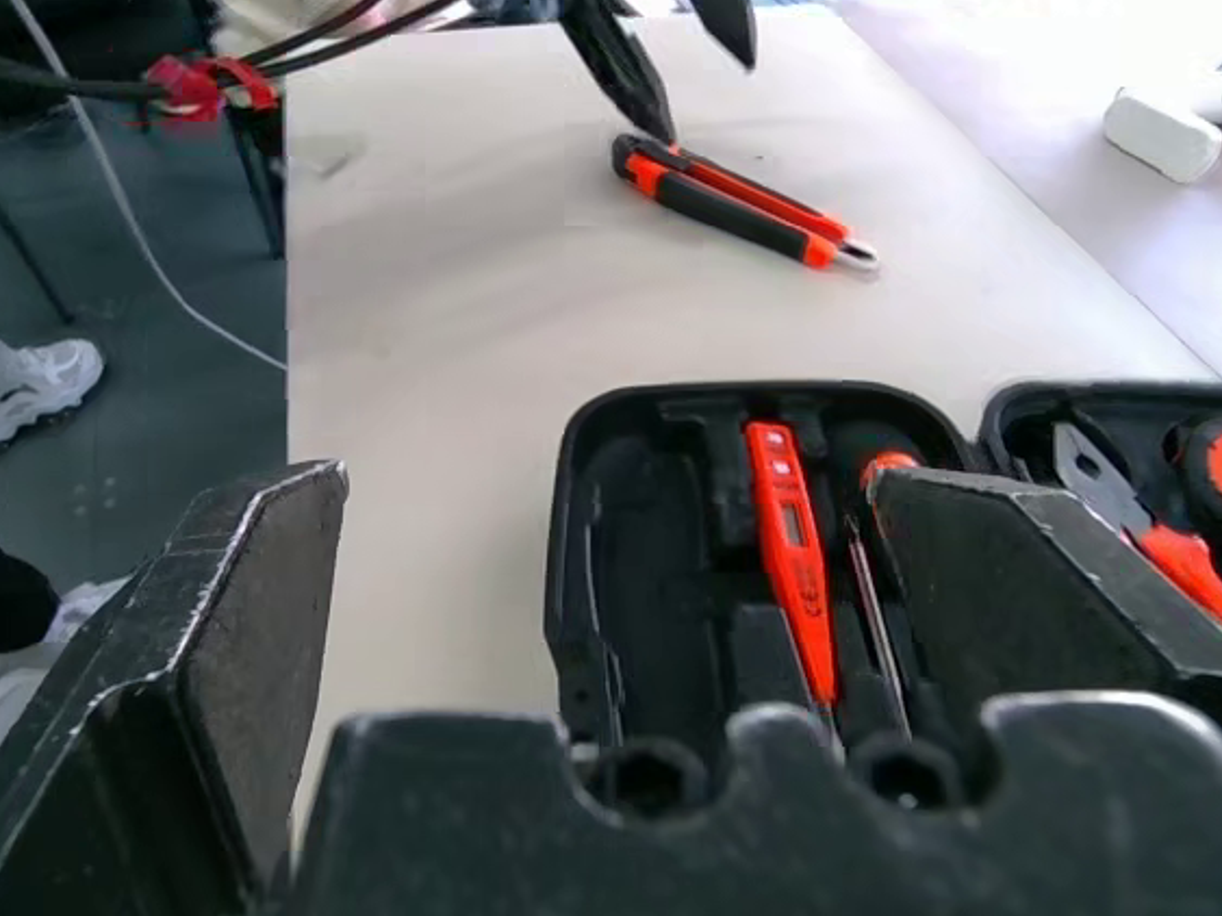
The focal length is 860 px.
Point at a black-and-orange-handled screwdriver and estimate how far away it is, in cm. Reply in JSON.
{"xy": [682, 181], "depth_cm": 40.6}
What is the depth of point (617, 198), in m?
0.430
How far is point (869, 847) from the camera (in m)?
0.046
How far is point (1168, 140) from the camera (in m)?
0.425
